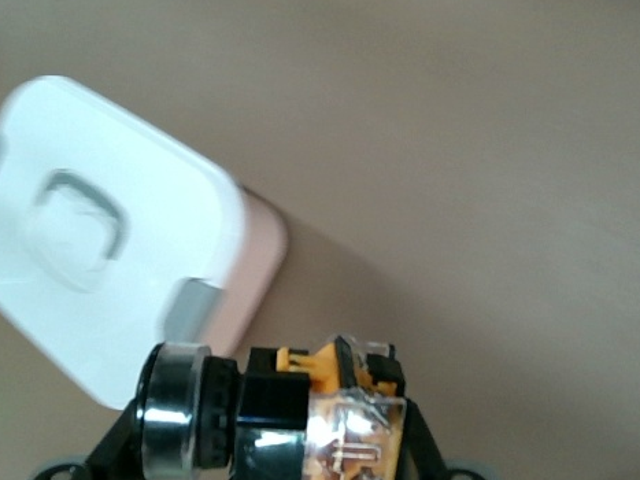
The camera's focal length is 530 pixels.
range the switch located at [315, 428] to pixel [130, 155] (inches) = 16.3
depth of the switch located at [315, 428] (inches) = 5.0
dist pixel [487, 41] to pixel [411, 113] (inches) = 3.9
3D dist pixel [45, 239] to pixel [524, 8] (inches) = 20.4
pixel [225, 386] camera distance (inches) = 5.2
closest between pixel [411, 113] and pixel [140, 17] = pixel [411, 113]
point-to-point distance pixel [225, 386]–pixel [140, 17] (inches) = 27.2
